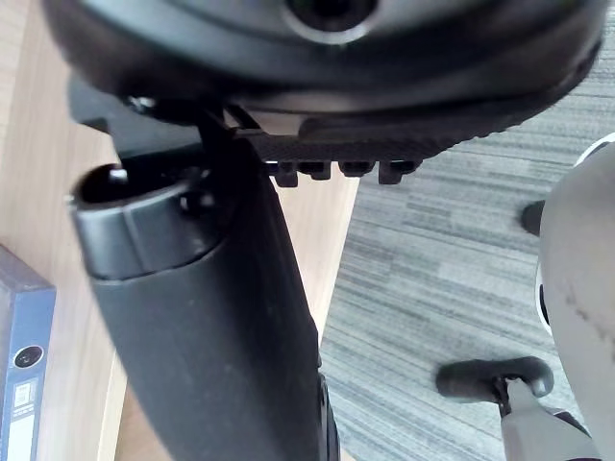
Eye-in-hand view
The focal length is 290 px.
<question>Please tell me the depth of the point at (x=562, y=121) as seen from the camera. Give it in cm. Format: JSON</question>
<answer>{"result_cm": 47.7}</answer>
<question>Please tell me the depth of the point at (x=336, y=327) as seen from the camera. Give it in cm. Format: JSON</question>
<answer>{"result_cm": 68.5}</answer>
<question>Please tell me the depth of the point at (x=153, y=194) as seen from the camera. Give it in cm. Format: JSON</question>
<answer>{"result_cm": 4.8}</answer>
